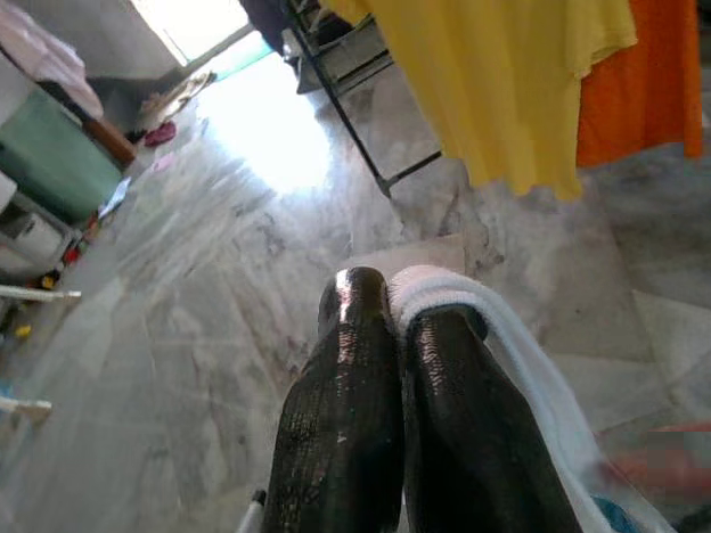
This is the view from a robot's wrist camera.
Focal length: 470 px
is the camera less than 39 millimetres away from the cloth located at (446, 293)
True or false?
false
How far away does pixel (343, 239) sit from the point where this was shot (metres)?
1.291 metres
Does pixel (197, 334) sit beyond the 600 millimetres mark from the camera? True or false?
true
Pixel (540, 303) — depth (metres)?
0.914 metres
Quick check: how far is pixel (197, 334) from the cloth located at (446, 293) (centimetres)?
133.8 centimetres
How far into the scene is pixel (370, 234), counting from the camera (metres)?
1.254 metres
